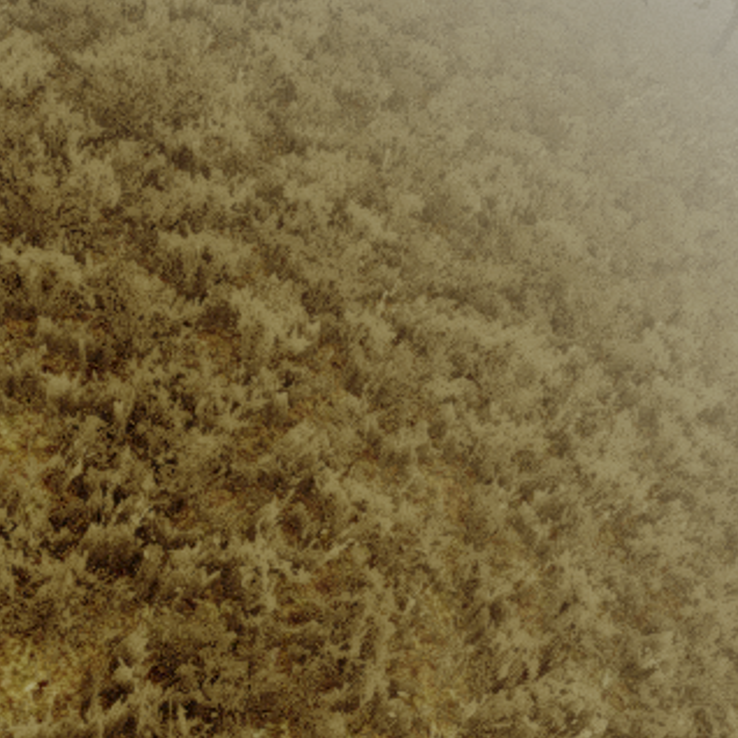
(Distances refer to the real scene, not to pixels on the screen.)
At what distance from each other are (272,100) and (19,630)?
6138 mm

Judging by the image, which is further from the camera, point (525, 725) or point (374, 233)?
point (374, 233)

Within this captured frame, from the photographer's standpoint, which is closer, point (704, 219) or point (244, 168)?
point (244, 168)

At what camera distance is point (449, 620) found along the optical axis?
5030 mm

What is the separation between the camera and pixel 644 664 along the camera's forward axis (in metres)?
5.13

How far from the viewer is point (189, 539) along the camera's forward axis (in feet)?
15.1

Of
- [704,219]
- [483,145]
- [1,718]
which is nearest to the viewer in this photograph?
[1,718]

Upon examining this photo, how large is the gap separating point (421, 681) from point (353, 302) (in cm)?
291

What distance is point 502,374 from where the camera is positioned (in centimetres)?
652

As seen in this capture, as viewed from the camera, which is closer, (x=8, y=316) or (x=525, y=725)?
(x=525, y=725)

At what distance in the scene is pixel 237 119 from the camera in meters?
7.05

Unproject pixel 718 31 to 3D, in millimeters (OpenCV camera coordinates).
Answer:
(12513, -12106, 24556)

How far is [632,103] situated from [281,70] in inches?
320

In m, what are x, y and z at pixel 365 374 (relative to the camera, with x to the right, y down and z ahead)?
(0.01, 0.03, 5.94)

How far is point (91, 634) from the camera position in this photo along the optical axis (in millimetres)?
4158

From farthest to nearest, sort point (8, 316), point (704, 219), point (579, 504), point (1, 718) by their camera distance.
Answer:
point (704, 219) > point (579, 504) > point (8, 316) > point (1, 718)

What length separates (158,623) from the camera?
432 cm

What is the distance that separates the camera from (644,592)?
5.54 m

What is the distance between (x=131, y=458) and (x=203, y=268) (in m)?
2.01

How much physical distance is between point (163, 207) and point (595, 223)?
6.04m

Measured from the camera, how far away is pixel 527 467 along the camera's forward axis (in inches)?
250

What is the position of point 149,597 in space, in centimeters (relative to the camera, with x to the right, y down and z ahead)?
(-117, 124, 435)

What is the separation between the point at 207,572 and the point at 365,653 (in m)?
1.05
